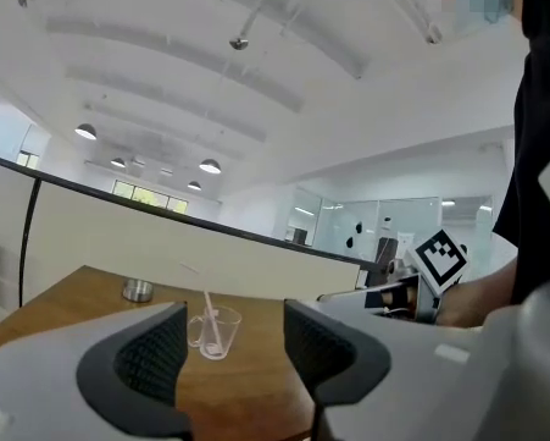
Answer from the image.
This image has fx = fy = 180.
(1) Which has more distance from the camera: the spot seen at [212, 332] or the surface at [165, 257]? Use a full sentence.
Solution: Between the spot seen at [212, 332] and the surface at [165, 257], the one that lies farther from the camera is the surface at [165, 257].
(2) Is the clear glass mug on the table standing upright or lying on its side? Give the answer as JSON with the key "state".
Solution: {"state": "upright"}
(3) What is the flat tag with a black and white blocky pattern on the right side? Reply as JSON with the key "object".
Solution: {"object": "fiducial marker"}
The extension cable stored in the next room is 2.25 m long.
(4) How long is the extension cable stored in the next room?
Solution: It is 2.25 m long.
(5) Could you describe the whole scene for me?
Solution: A gripper with dark, textured fingers reaches toward a wooden table holding a clear glass mug and a small round metallic object. On the right, a person's arm is near another device bearing a black and white marker. Behind a low partition is a bright white room with hanging lamps and glass-walled areas.
